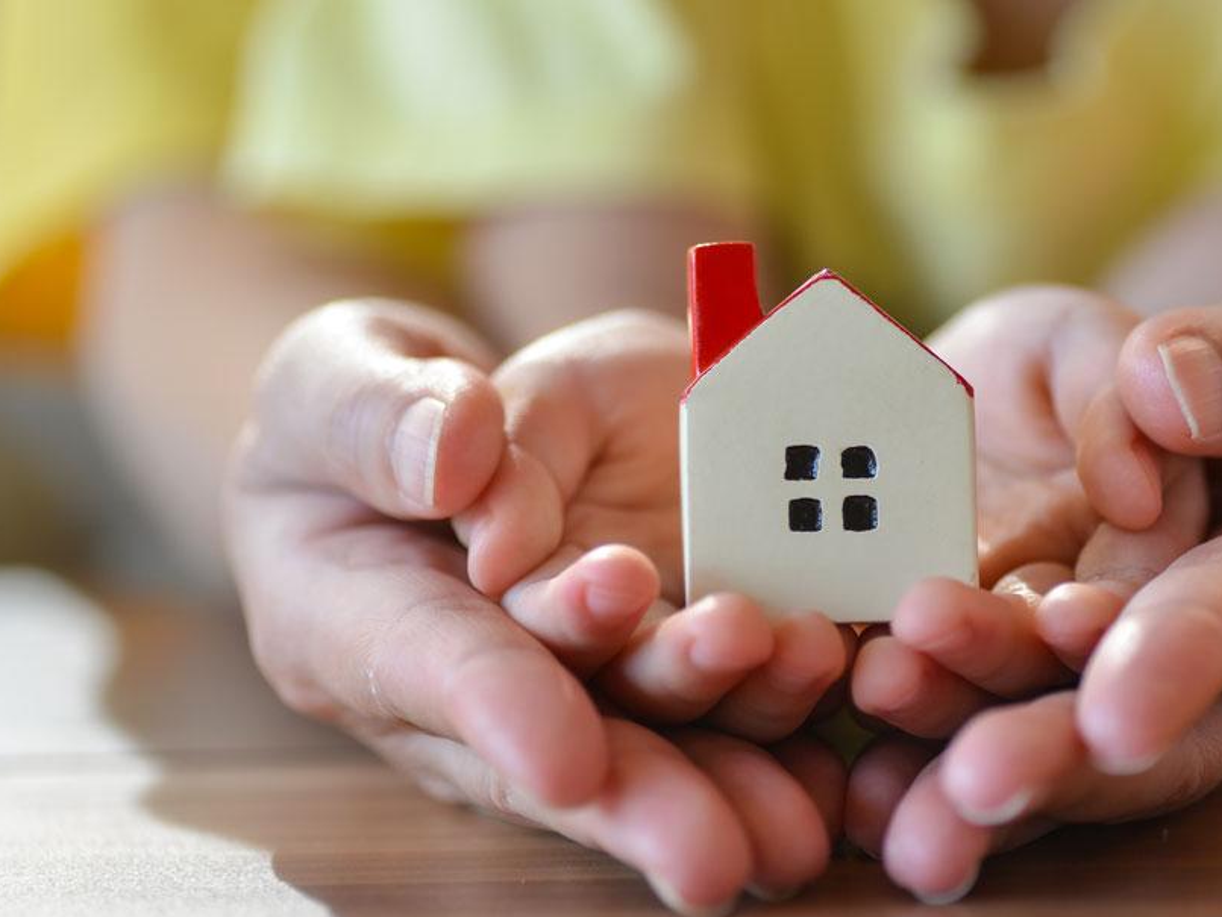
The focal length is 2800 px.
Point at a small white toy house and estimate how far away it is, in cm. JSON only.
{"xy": [817, 449], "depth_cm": 48.6}
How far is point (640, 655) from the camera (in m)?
0.469
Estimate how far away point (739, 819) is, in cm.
46.1
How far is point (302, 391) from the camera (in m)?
0.529
